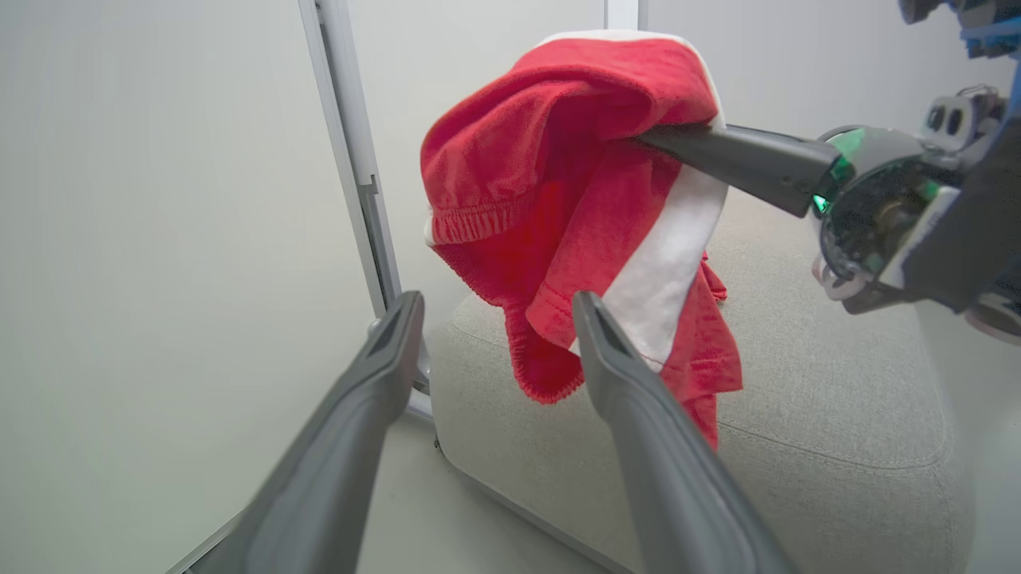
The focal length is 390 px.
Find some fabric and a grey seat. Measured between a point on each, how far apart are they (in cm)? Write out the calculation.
Fabric: pixel (572, 212), depth ≈ 17.4 cm
Grey seat: pixel (841, 457), depth ≈ 28.7 cm
Difference in the image plane ≈ 28.0 cm
Depth difference = 28.7 - 17.4 = 11.3 cm
Straight-line distance = √(difference in the image plane² + depth difference²) = √(28.0² + 11.3²) = 30.2 cm
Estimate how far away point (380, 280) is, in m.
0.749
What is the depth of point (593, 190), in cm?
16.2
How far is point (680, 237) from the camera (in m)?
0.155
